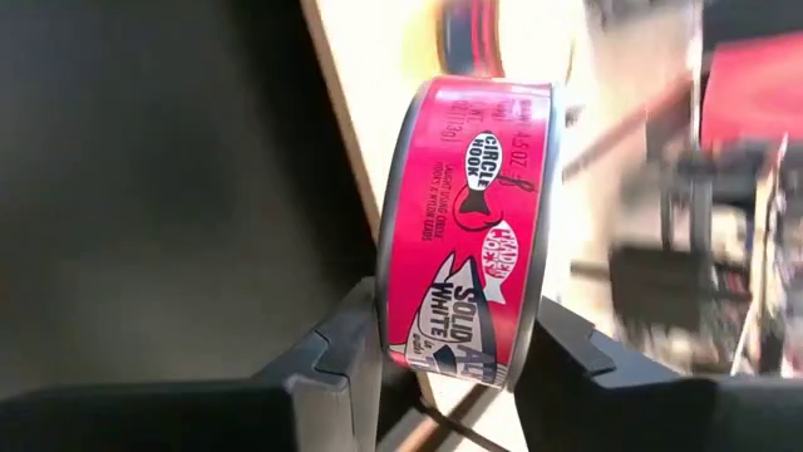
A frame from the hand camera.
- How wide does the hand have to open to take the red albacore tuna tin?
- 30 mm
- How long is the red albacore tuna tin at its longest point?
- 61 mm
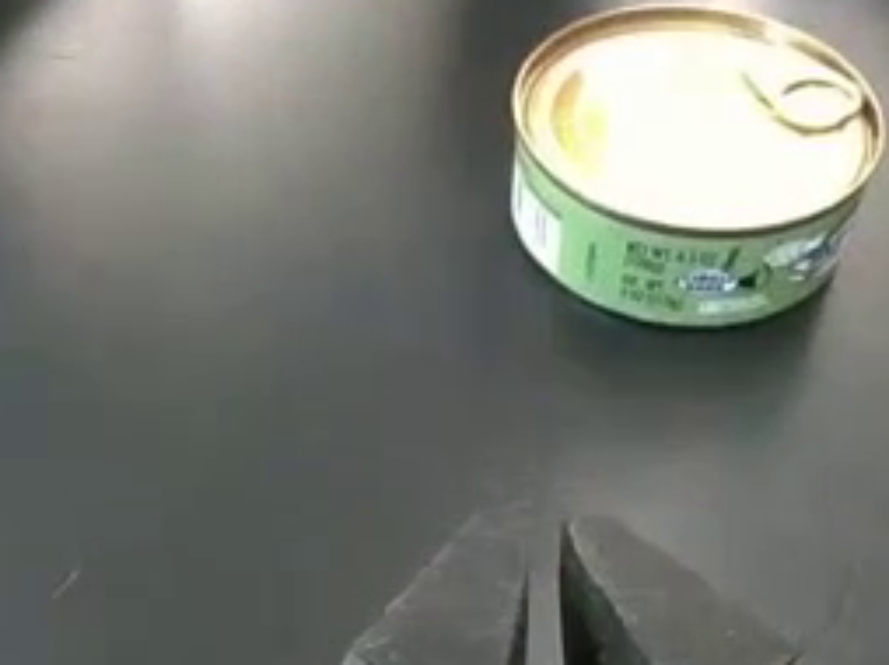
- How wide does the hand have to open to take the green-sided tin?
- 79 mm
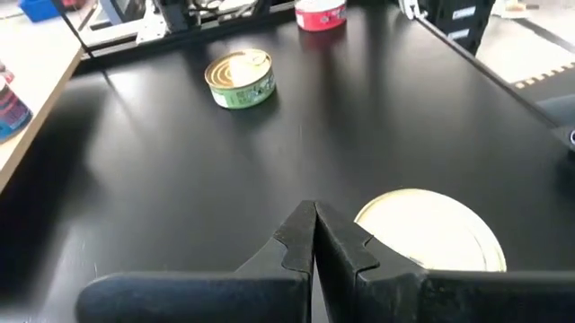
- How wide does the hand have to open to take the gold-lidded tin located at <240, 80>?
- 78 mm
